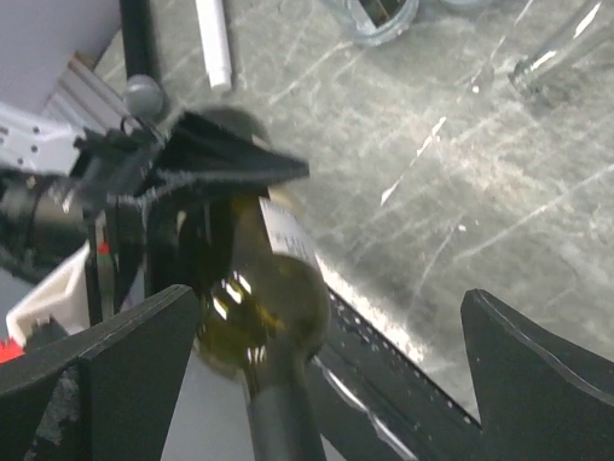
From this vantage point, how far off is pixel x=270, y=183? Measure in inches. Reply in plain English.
Pixel x=270, y=183 sits about 11.7 inches away.
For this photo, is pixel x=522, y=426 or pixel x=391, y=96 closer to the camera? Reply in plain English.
Pixel x=522, y=426, it seems.
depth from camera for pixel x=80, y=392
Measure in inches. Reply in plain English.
Close to 3.5 inches.
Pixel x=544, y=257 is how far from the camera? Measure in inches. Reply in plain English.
I'd estimate 18.4 inches.
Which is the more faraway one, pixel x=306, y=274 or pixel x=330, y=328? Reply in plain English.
Pixel x=330, y=328 sits farther back.
